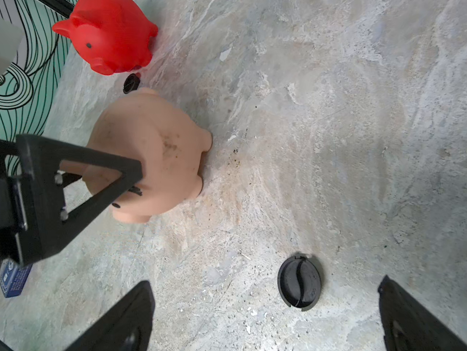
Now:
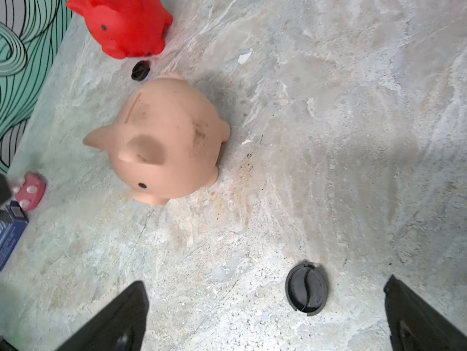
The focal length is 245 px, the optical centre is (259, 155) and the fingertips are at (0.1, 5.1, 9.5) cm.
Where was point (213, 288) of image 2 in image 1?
[208, 291]
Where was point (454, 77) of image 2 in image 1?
[438, 35]
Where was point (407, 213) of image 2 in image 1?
[399, 189]
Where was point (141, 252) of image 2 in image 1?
[140, 262]
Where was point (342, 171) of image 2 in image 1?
[328, 153]
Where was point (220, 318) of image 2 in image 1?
[217, 321]
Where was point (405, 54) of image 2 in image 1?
[384, 21]
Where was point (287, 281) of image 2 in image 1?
[279, 276]
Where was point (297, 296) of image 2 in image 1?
[291, 291]
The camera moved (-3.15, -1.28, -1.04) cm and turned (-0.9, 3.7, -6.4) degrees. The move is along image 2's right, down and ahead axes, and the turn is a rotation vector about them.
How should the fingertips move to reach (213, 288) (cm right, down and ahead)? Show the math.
In image 1: (208, 291)
Lens distortion: small
Corrected for the turn = (208, 291) rotated by (0.9, -3.7, 6.4) degrees = (177, 281)
Shift in x = 177 - 213 = -36 px
Pixels from centre = 177 - 259 = -82 px
Depth = (focal length × move right - pixels from centre × move ahead) / shift = (245 × (-3.15) - (-82) × (-1.04)) / (-36) = (-771.75 - 85.28) / (-36) = -857.03 / (-36) = 23.8 cm
Right of the camera ≈ -4.6 cm
Down from the camera ≈ 12.1 cm
Offset = (right, down, depth) - fingertips = (-4.6, 12.1, 23.8) - (0.1, 5.1, 9.5) = (-4.7, 7.0, 14.3) cm
Between the fingers? no
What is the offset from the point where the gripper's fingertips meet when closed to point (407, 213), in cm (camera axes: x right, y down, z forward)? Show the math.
In image 1: (399, 189)
Lens distortion: small
Corrected for the turn = (399, 189) rotated by (0.9, -3.7, 6.4) degrees = (374, 198)
Shift in x = 374 - 407 = -33 px
Pixels from centre = 374 - 259 = 115 px
Depth = (focal length × move right - pixels from centre × move ahead) / shift = (245 × (-3.15) - 115 × (-1.04)) / (-33) = (-771.75 - (-119.6)) / (-33) = -652.15 / (-33) = 19.8 cm
Right of the camera ≈ 11.9 cm
Down from the camera ≈ 4.4 cm
Offset = (right, down, depth) - fingertips = (11.9, 4.4, 19.8) - (0.1, 5.1, 9.5) = (11.8, -0.7, 10.3) cm
Between the fingers? no
